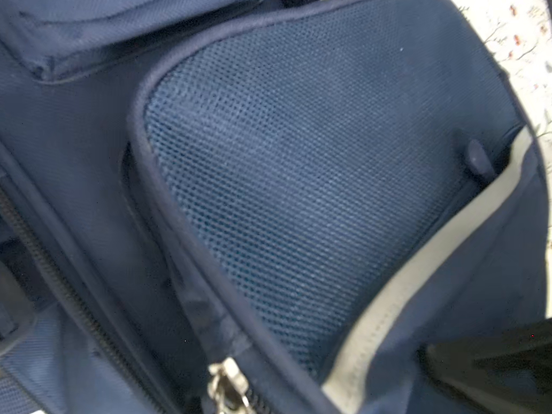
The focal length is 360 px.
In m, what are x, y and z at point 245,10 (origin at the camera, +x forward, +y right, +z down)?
(0.155, -0.014, -0.078)

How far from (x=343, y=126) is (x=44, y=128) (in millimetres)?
104

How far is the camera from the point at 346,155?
138 millimetres

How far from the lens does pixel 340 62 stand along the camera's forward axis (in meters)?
0.154

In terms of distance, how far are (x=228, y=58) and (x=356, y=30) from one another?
78 mm

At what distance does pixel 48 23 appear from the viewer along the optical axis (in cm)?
9.9

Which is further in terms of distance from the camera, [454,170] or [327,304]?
[454,170]

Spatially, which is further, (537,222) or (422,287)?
(537,222)

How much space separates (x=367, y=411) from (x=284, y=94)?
93 mm

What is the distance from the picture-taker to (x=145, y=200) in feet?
0.313

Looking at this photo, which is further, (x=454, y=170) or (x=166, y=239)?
(x=454, y=170)

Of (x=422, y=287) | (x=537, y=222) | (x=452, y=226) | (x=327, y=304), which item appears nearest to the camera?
(x=327, y=304)

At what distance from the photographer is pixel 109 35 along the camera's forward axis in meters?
0.109

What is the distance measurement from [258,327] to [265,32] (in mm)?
96

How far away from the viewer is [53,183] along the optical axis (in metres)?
0.096

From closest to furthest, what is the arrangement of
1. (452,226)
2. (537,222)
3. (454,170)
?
(452,226) < (454,170) < (537,222)

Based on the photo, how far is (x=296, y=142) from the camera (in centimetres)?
12.3

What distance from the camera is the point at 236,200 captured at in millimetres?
102

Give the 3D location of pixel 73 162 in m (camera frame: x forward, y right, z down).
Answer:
(0.099, -0.061, -0.013)

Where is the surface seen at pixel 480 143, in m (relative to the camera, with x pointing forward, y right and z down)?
(0.206, 0.100, -0.030)

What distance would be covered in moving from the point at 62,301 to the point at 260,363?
0.191 feet

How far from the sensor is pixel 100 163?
102mm
